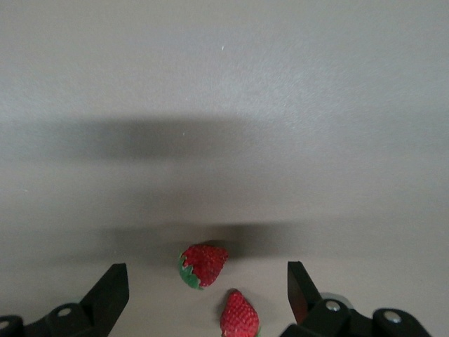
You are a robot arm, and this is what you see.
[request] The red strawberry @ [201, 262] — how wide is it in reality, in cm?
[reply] The estimated width of the red strawberry @ [201, 262] is 3.1 cm.
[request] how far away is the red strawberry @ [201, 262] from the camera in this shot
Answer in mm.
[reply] Along the camera's viewing axis, the red strawberry @ [201, 262] is 200 mm out.
